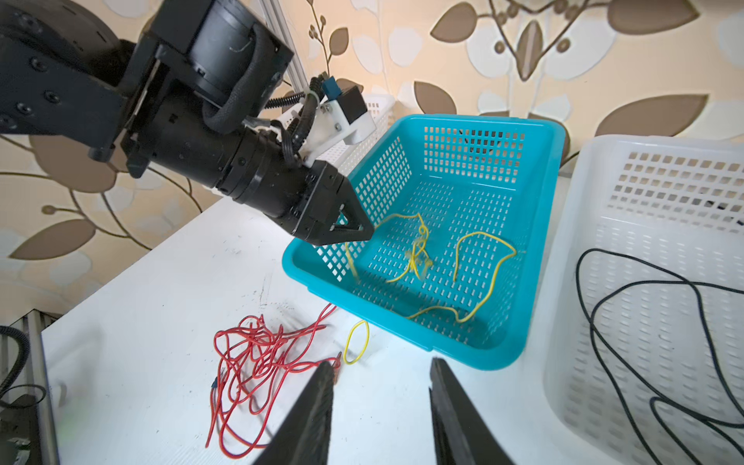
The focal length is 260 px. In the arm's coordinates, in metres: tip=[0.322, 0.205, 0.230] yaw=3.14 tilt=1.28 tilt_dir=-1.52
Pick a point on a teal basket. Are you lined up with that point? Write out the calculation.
Teal basket: at (469, 171)
Where the gripper would land if lowered vertically: (421, 459)
Error right in the image ≈ 0.130 m
Error up in the image ≈ 0.364 m
Image right, in the arm's axes = (cos(yaw), sin(yaw)) = (cos(3.14), sin(3.14)) = (-1.000, 0.002)
Image up, in the arm's axes = (-sin(yaw), cos(yaw)) = (-0.002, -1.000)
Move = error right × image right + error up × image up = 0.130 × (-1.000, 0.002) + 0.364 × (-0.002, -1.000) = (-0.131, -0.364) m
Goal = tip + move = (0.322, 0.205) + (-0.131, -0.364) = (0.191, -0.159) m
Length of the move = √((-0.131)² + (-0.364)²) = 0.387 m
Lined up (within 0.02 m)? 0.387 ≥ 0.02, so no
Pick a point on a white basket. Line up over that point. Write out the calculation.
White basket: at (655, 202)
Where the gripper would land if lowered vertically: (421, 459)
Error right in the image ≈ 0.325 m
Error up in the image ≈ 0.221 m
Image right, in the arm's axes = (cos(yaw), sin(yaw)) = (cos(3.14), sin(3.14)) = (-1.000, 0.002)
Image up, in the arm's axes = (-sin(yaw), cos(yaw)) = (-0.002, -1.000)
Move = error right × image right + error up × image up = 0.325 × (-1.000, 0.002) + 0.221 × (-0.002, -1.000) = (-0.325, -0.220) m
Goal = tip + move = (0.322, 0.205) + (-0.325, -0.220) = (-0.003, -0.015) m
Length of the move = √((-0.325)² + (-0.220)²) = 0.392 m
Lined up before moving (within 0.02 m)? 0.392 ≥ 0.02, so no
